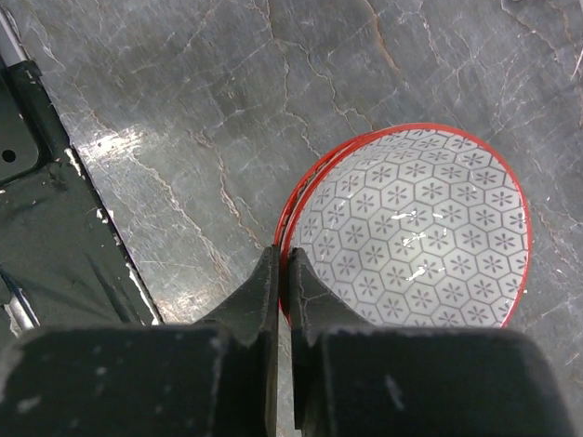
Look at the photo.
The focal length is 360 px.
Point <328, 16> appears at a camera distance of 20.1 centimeters.
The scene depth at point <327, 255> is 16.4 centimeters.
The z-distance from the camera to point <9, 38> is 18.0 centimeters.
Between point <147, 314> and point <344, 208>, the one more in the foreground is point <344, 208>.
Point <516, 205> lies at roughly 15.9 centimeters from the camera.
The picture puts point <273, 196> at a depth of 20.9 centimeters.
